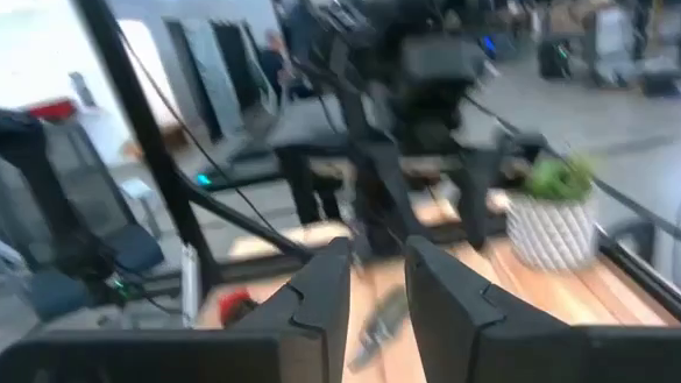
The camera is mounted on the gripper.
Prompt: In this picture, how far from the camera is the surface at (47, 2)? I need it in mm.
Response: It's about 4454 millimeters away.

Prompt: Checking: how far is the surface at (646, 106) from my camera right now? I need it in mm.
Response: Roughly 3427 millimeters.

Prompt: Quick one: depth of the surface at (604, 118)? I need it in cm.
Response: The depth is 341.2 centimeters.

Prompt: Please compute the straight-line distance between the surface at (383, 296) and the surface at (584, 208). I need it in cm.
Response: About 34.5 centimeters apart.

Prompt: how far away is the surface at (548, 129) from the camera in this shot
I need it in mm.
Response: Depth: 3448 millimeters.

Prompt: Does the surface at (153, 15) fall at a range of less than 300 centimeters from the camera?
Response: No

